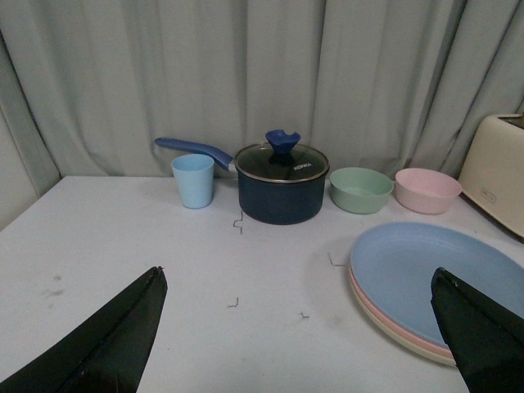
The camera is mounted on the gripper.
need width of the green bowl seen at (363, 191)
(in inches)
~4 inches
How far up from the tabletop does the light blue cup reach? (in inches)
~3 inches
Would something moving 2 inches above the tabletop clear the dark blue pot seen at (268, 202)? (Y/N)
N
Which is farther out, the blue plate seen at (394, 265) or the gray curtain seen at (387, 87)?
the gray curtain
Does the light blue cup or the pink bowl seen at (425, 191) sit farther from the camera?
the pink bowl
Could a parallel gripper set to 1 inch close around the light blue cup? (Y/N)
N
